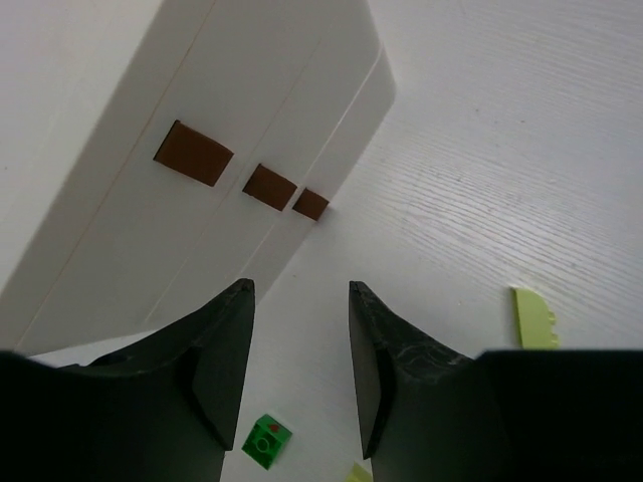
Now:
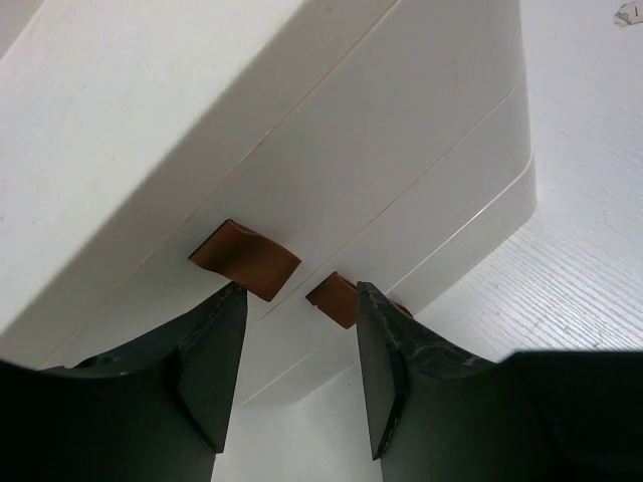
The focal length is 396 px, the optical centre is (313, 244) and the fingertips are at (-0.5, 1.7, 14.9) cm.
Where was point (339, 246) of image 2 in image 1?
[258, 139]
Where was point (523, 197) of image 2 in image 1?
[384, 82]
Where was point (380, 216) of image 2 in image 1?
[282, 108]
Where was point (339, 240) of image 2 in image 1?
[257, 133]
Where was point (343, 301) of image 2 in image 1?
[272, 187]
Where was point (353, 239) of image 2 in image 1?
[267, 131]
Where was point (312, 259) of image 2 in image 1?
[241, 153]
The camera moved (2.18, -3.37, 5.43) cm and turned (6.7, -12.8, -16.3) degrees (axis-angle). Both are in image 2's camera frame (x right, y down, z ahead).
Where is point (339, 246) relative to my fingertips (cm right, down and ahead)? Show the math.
Same point in image 1: (258, 139)
Lens distortion: small
Corrected for the turn = (258, 139) rotated by (-6.7, 12.8, 16.3) degrees = (371, 188)
Disparity in y = 188 - 246 = -58 px
Pixels from centre = 188 - 244 = -56 px
Depth = (focal length × move down - pixels from centre × move ahead) / disparity = (396 × (-3.37) - (-56) × 5.43) / (-58) = (-1334.52 - (-304.08)) / (-58) = -1030.44 / (-58) = 17.8 cm
Right of the camera = (x - centre x) × depth / focal length = (339 - 313) × 17.8 / 396 = 1.2 cm
Down from the camera = (y - centre y) × depth / focal length = (246 - 244) × 17.8 / 396 = 0.1 cm
From the fingertips = (right, down, depth) - fingertips = (1.2, 0.1, 17.8) - (-0.5, 1.7, 14.9) = (1.7, -1.6, 2.9) cm
Is that point where the fingertips would close? no
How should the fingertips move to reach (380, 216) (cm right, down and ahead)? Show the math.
Same point in image 1: (282, 108)
Lens distortion: small
Corrected for the turn = (282, 108) rotated by (-6.7, 12.8, 16.3) degrees = (402, 165)
Disparity in y = 165 - 216 = -51 px
Pixels from centre = 165 - 244 = -79 px
Depth = (focal length × move down - pixels from centre × move ahead) / disparity = (396 × (-3.37) - (-79) × 5.43) / (-51) = (-1334.52 - (-428.97)) / (-51) = -905.55 / (-51) = 17.8 cm
Right of the camera = (x - centre x) × depth / focal length = (380 - 313) × 17.8 / 396 = 3.0 cm
Down from the camera = (y - centre y) × depth / focal length = (216 - 244) × 17.8 / 396 = -1.3 cm
From the fingertips = (right, down, depth) - fingertips = (3.0, -1.3, 17.8) - (-0.5, 1.7, 14.9) = (3.5, -3.0, 2.9) cm
Is that point where the fingertips would close? no
